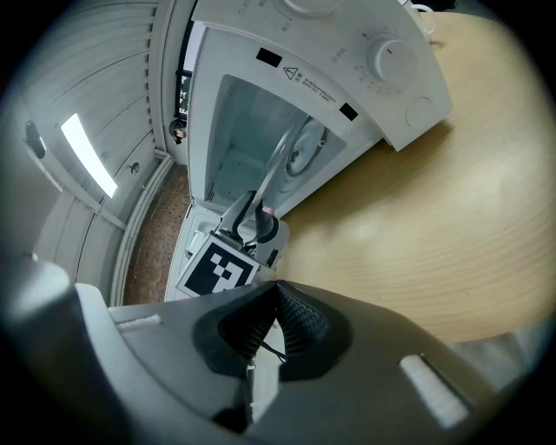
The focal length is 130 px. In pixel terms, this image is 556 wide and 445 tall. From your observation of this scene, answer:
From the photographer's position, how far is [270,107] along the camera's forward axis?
0.320 m

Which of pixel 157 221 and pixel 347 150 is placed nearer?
pixel 347 150

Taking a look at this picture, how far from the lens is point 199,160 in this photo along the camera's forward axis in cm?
19.1

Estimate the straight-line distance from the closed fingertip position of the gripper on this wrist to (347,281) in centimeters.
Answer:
12.1

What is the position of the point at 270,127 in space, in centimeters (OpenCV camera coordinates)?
(-2.7, -30.8, 37.9)

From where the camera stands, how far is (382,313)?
2.05 inches

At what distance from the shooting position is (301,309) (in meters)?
0.073

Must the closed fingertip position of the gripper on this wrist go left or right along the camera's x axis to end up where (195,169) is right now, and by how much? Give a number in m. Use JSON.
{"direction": "left", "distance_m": 0.144}

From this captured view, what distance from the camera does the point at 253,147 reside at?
0.443 meters

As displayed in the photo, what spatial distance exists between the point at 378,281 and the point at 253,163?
1.598ft

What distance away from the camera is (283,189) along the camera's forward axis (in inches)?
12.88

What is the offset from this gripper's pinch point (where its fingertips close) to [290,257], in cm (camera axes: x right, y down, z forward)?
(3.5, 3.4, 19.3)

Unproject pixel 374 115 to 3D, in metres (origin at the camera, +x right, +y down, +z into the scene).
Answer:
(0.094, -0.104, 0.091)

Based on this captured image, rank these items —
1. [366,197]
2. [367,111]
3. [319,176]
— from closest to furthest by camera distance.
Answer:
[367,111], [366,197], [319,176]

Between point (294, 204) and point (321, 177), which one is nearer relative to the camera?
point (321, 177)

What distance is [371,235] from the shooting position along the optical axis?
149 millimetres

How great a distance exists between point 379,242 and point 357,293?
7.2cm

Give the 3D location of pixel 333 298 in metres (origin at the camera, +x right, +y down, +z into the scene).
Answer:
(0.036, 0.051, 0.076)

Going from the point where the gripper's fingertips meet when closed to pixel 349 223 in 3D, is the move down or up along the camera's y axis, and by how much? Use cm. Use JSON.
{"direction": "up", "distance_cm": 4.8}

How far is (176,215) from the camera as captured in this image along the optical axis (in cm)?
251.4

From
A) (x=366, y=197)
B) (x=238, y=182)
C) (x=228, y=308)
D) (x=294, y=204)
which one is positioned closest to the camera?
(x=228, y=308)

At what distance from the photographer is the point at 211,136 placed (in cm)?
15.9

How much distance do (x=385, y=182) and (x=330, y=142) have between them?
0.111 meters

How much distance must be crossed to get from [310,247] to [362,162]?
177 millimetres

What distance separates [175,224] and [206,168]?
312.8cm

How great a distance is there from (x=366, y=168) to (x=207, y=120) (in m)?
0.236

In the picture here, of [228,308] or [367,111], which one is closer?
[228,308]
